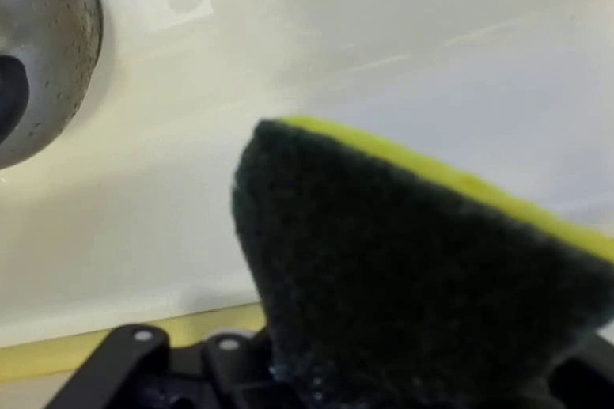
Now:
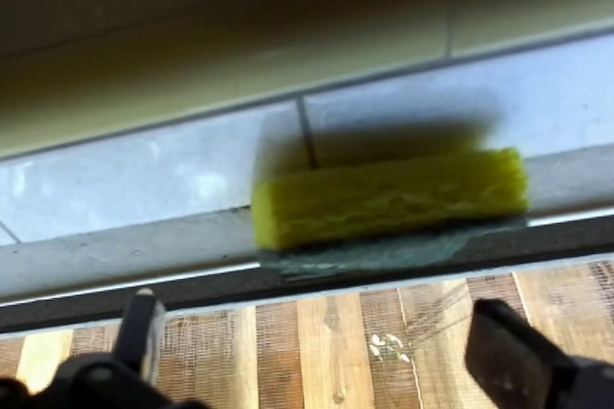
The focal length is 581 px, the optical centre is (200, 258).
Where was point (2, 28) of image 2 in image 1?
out of view
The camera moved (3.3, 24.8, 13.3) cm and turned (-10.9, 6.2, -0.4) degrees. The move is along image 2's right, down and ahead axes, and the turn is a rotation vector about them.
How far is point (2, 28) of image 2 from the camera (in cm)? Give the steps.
In image 1: out of view, so can't triangulate
Depth by eye: about 17.4 cm
